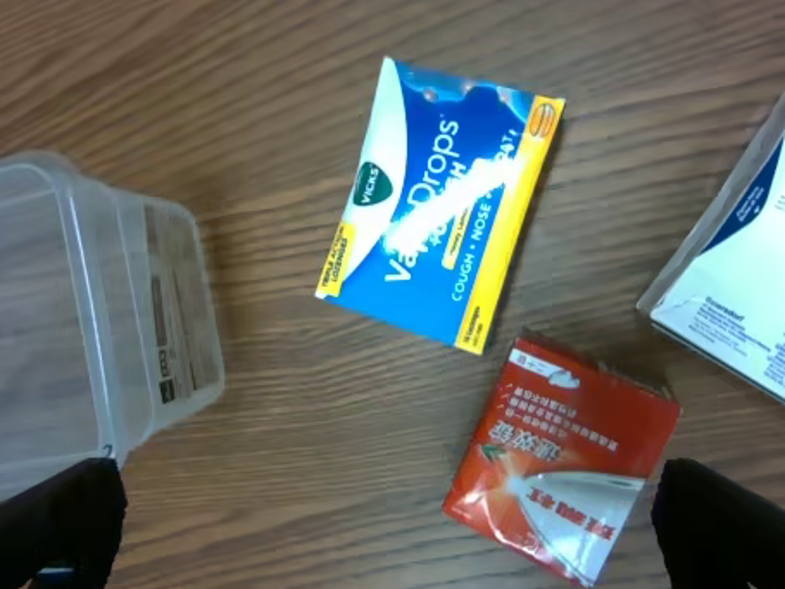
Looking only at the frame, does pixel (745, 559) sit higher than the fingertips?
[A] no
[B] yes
A
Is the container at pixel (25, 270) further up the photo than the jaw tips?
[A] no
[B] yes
B
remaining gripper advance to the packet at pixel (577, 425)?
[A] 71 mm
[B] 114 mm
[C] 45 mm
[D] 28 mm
B
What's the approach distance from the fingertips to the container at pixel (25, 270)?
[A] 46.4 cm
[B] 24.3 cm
B
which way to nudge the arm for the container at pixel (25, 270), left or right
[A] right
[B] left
B
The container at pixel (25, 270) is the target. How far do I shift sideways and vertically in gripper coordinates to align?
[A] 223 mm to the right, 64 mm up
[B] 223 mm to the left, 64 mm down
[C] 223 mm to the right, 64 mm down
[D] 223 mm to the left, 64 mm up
B
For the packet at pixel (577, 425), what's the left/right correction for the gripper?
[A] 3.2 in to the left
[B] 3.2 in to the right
B
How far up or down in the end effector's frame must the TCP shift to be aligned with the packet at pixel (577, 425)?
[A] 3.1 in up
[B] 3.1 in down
B
